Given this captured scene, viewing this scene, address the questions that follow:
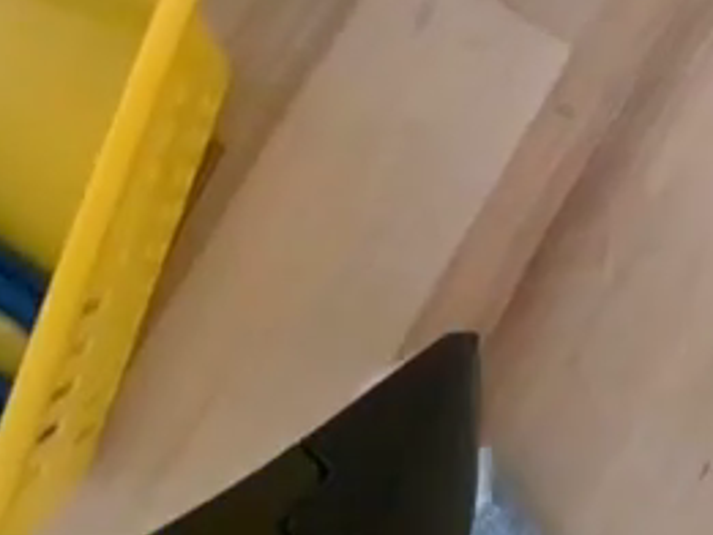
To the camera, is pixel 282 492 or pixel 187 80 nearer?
pixel 282 492

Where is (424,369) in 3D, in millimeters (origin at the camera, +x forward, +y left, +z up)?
(95, -8, -11)

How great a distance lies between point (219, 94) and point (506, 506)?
93mm

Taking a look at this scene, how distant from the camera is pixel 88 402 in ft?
0.543

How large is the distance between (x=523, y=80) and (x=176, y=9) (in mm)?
72

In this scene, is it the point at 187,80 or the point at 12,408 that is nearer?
the point at 12,408

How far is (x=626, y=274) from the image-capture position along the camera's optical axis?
165 millimetres

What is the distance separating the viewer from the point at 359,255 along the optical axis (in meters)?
0.176

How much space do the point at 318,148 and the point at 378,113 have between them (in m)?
0.014

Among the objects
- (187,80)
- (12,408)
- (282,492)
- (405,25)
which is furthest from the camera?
(405,25)

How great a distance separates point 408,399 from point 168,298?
4.17 inches

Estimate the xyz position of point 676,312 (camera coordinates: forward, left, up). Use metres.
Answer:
(0.163, -0.061, -0.009)

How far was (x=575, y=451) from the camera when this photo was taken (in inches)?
6.63

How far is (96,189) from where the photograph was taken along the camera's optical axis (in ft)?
0.412

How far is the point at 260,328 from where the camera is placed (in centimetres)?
18.1

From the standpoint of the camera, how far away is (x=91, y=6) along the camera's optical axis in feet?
0.575

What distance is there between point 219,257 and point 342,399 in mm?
37

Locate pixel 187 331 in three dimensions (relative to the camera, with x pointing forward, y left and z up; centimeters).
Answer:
(18.4, 3.2, -1.2)

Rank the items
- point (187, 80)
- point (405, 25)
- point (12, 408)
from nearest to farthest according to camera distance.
point (12, 408) < point (187, 80) < point (405, 25)

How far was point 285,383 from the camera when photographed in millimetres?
180

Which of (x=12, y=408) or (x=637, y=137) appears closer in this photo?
(x=12, y=408)

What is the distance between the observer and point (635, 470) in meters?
0.166

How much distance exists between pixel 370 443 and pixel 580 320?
0.099 m
